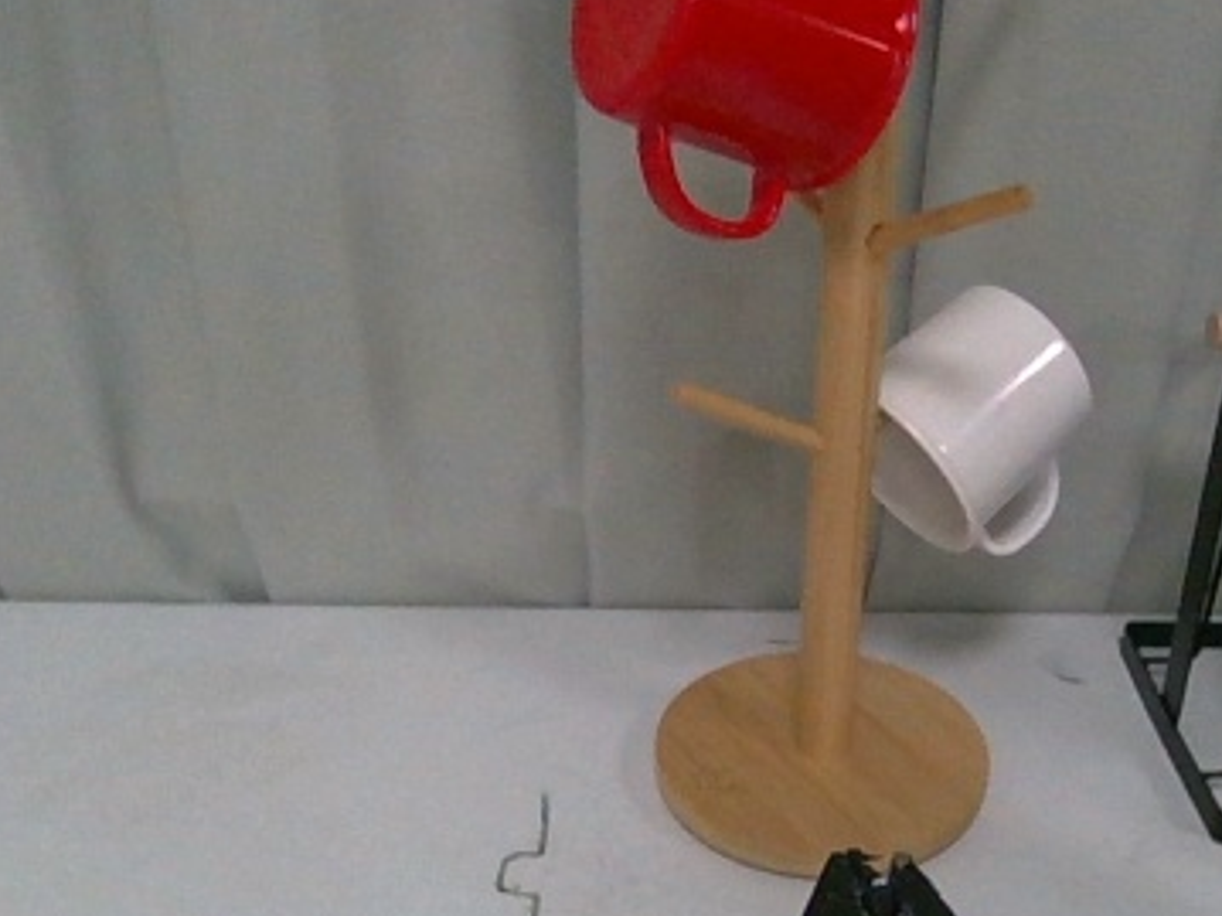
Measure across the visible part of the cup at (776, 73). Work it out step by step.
True span ≈ 9.2 cm
Edges: (572, 4), (891, 112)
Apparent span = √((891 − 572)² + (112 − 4)²) = 337 px
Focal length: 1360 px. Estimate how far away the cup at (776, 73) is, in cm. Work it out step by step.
Distance from the camera = focal length × true span / apparent span = 1360 × 9.2 / 337 = 37.1 cm
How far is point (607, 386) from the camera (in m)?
0.530
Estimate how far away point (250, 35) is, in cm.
45.6
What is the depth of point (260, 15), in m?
0.452
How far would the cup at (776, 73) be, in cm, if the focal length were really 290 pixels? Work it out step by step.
Distance from the camera = focal length × true span / apparent span = 290 × 9.2 / 337 = 7.9 cm
